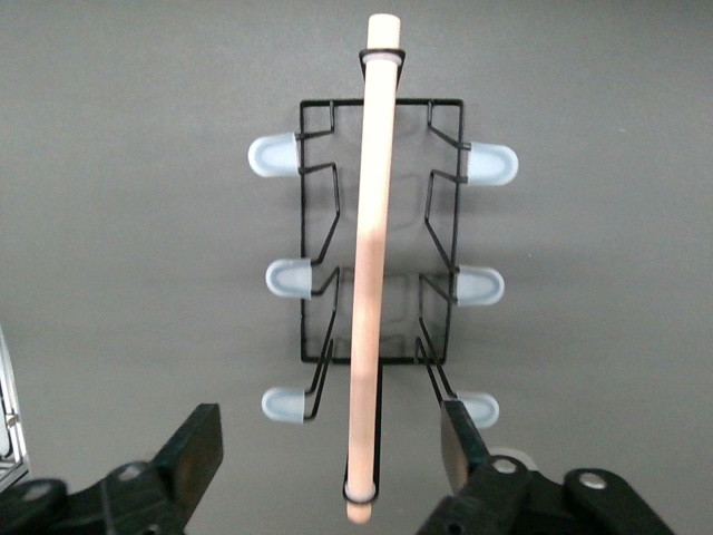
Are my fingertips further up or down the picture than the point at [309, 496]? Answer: up
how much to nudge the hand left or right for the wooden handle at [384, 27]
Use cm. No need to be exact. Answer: 2 centimeters to the right
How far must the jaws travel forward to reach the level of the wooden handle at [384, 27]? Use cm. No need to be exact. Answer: 3 centimeters
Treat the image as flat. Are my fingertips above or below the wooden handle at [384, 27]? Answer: below
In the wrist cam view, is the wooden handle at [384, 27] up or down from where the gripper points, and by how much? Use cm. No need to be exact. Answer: 16 centimeters up
